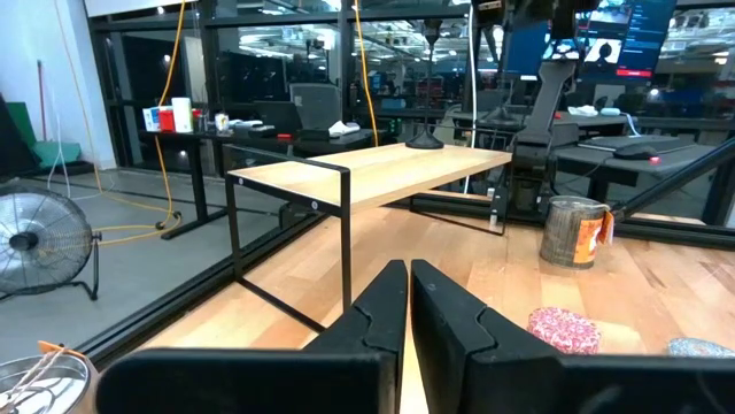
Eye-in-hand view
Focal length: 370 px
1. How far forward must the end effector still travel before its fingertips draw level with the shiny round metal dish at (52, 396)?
0.124 m ahead.
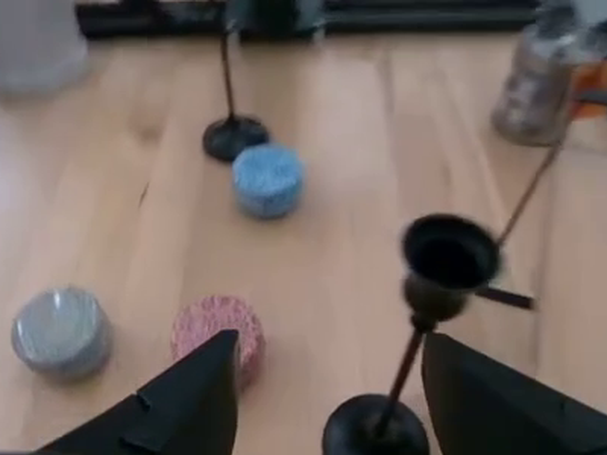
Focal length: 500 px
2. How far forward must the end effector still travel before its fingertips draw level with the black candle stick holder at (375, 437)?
0.158 m ahead.
